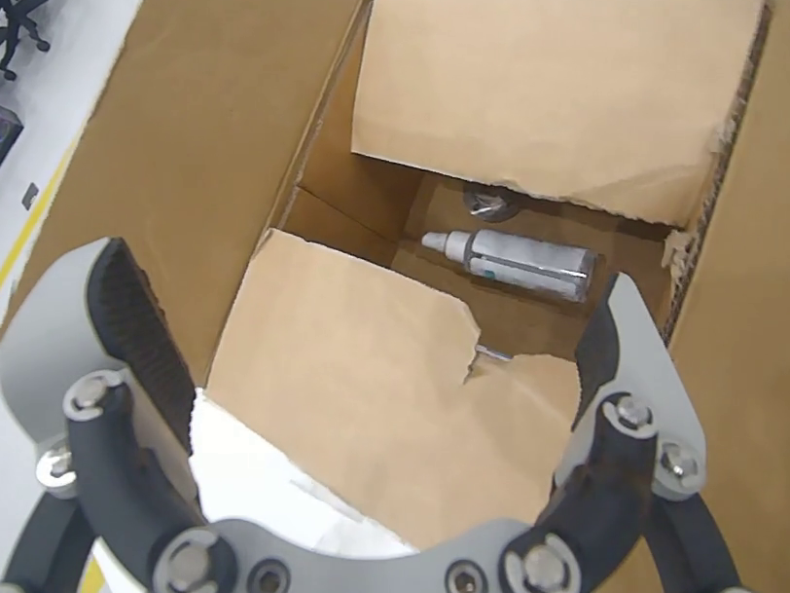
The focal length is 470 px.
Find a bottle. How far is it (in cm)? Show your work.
Pixel: (518, 264)
Edge pixels: (501, 283), (511, 235)
Span in pixels = sqrt((511 - 501)^2 + (283 - 235)^2) = 49 px
Physical span ≈ 3.4 cm
Distance = focal length * physical span / span in pixels = 470 * 3.4 / 49 = 32.6 cm
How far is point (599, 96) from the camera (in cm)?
24.2
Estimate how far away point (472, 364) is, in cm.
22.6
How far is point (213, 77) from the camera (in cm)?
26.3
